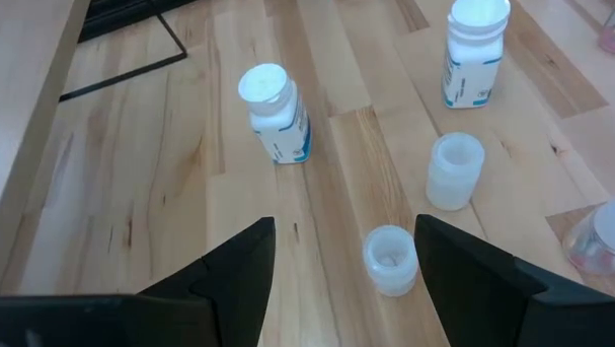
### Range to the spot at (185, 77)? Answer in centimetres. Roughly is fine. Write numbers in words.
forty-one centimetres

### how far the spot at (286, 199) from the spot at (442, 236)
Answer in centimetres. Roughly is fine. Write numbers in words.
twenty-one centimetres

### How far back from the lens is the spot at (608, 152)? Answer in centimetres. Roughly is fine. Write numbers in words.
twenty-four centimetres

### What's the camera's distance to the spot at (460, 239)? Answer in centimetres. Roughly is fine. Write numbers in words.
eight centimetres

